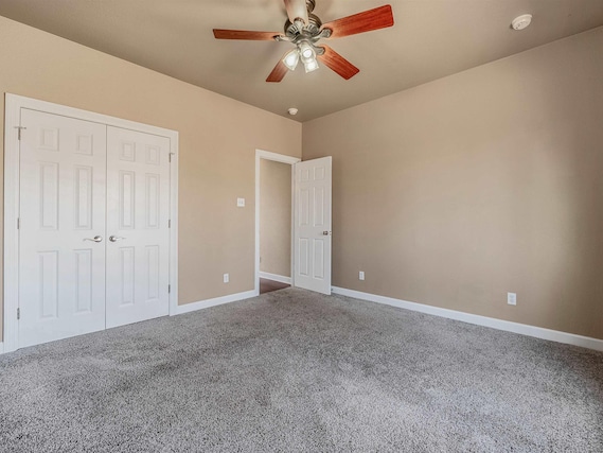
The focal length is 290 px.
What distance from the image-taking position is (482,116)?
3.16m

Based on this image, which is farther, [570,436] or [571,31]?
[571,31]

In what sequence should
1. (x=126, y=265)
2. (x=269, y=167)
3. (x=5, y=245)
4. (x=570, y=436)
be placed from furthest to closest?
(x=269, y=167), (x=126, y=265), (x=5, y=245), (x=570, y=436)

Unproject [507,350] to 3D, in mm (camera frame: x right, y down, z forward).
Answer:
(1808, 1089, 2550)

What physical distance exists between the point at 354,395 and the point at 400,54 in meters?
3.06

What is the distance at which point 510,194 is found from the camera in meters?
2.98

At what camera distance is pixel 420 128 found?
365 cm

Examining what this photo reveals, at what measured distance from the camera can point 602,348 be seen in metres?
2.51

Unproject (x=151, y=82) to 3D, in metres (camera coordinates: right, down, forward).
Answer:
(-1.70, -1.63, 3.35)

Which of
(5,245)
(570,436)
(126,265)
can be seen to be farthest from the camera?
(126,265)

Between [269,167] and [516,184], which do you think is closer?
[516,184]

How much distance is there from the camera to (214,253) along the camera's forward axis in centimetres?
394

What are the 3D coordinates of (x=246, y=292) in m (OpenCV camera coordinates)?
(-0.80, 0.95, 4.28)

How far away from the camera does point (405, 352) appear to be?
99.9 inches

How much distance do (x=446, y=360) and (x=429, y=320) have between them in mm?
955

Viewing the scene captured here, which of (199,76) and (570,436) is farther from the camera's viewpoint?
(199,76)

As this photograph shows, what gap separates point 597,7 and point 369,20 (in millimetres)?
1946

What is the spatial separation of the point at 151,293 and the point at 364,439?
9.16 ft

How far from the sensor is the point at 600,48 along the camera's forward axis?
8.20 feet

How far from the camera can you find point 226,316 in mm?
3483

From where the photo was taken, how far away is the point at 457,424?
1634mm

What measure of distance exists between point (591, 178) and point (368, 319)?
8.13 feet

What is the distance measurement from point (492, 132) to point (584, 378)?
7.64 ft
